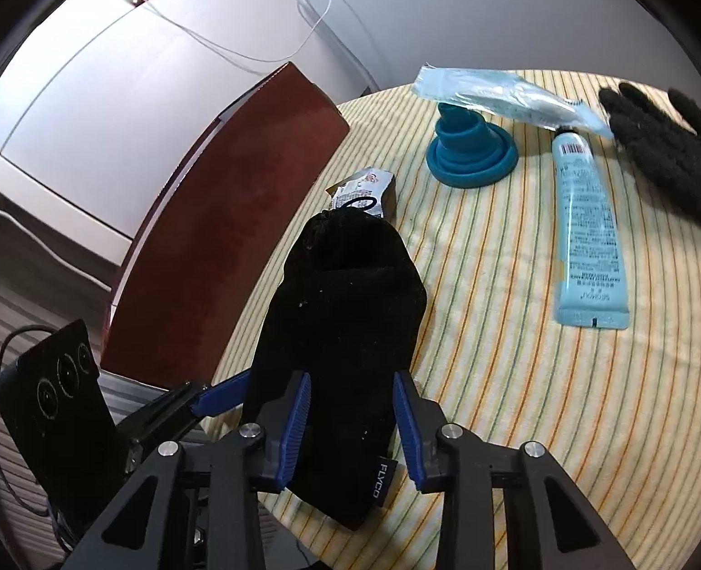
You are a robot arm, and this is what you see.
Q: Taking 20cm as the threshold, is the spot at pixel [480, 305] beyond it from the camera? (yes/no)
A: no
Q: Tell me the distance between the camera and the spot at pixel [547, 163]. No need to be exact.
A: It's roughly 12cm from the lens.
Q: What's the depth to the spot at pixel [390, 174]? No need to be exact.
A: Its depth is about 16cm.
Q: Would you say the spot at pixel [527, 437] is behind the spot at pixel [130, 443], depth-wise, from the camera's view? (yes/no)
A: no
